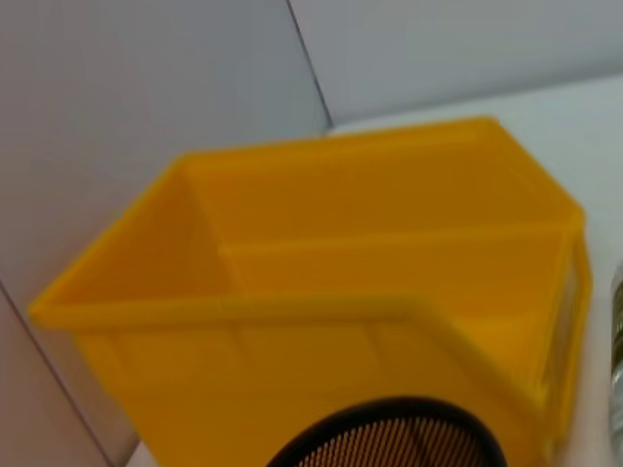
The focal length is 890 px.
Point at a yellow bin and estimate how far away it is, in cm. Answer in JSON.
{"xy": [260, 235], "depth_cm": 50.3}
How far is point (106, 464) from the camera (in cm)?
46.4
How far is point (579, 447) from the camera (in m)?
0.397
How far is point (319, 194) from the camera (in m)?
0.476
